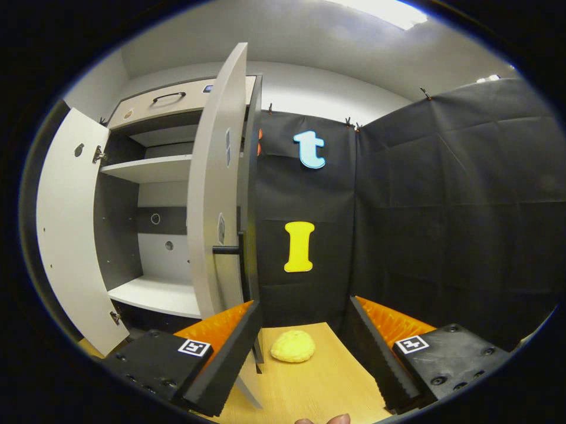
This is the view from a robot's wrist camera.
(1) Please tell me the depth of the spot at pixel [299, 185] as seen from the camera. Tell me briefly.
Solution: The spot at pixel [299, 185] sits 103.2 cm from the camera.
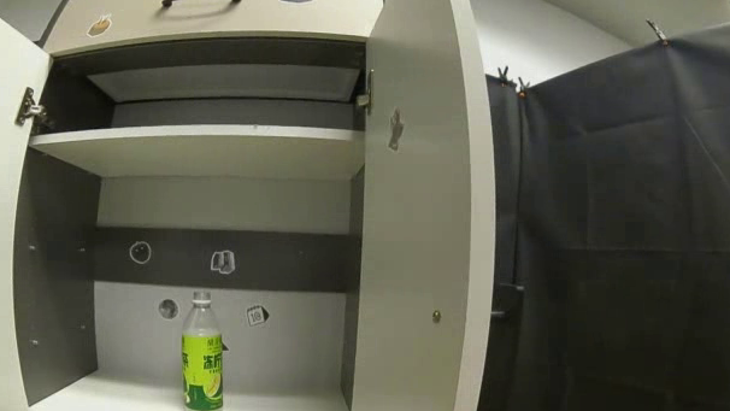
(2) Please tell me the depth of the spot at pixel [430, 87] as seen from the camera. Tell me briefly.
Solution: The spot at pixel [430, 87] sits 24.9 cm from the camera.
